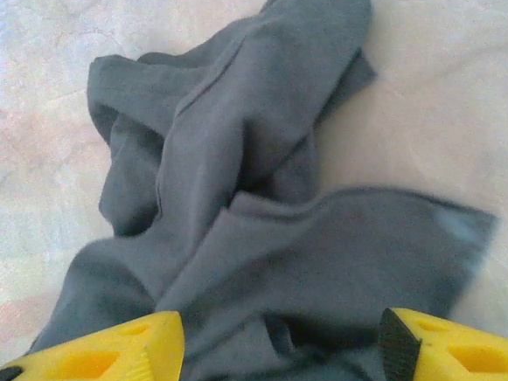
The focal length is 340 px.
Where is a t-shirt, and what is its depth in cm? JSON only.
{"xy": [262, 189], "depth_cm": 15.0}
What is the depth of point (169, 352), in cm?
8.4
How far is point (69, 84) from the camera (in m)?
0.28
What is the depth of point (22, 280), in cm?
35.4
